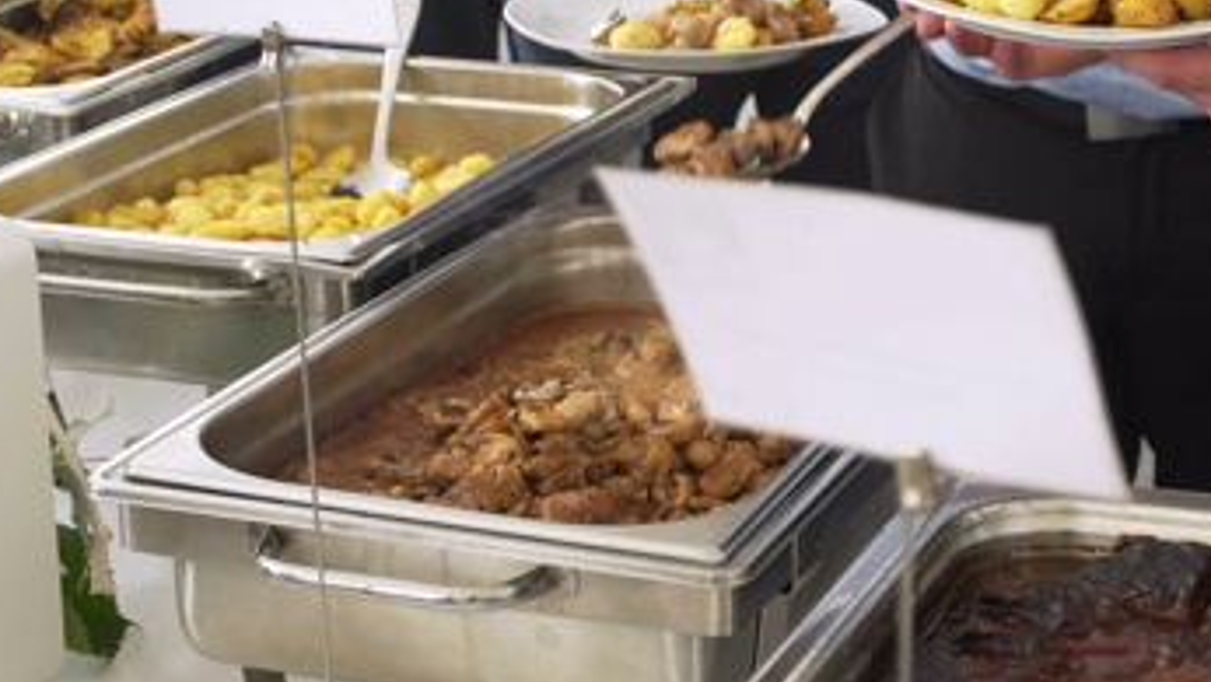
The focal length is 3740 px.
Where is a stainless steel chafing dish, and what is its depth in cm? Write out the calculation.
Pixel: (474, 564)
Edges: (103, 466), (831, 578)
Apparent span = √((831 − 103)² + (578 − 466)²) = 737 px
Actual span ≈ 38.4 cm
Depth = focal length × actual span / apparent span = 3740 × 38.4 / 737 = 194.9 cm
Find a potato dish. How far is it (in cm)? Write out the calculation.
Pixel: (267, 204)
Edges: (68, 222), (491, 166)
Apparent span = √((491 − 68)² + (222 − 166)²) = 427 px
Actual span ≈ 29.9 cm
Depth = focal length × actual span / apparent span = 3740 × 29.9 / 427 = 261.9 cm
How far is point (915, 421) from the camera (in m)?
1.52
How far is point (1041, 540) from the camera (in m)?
1.92
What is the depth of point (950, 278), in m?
1.49
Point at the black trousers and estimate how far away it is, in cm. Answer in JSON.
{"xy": [1125, 260], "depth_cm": 257.5}
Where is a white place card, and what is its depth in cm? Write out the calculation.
Pixel: (880, 323)
Edges: (600, 183), (1104, 421)
Apparent span = √((1104 − 600)² + (421 − 183)²) = 557 px
Actual span ≈ 22.5 cm
Depth = focal length × actual span / apparent span = 3740 × 22.5 / 557 = 151.1 cm
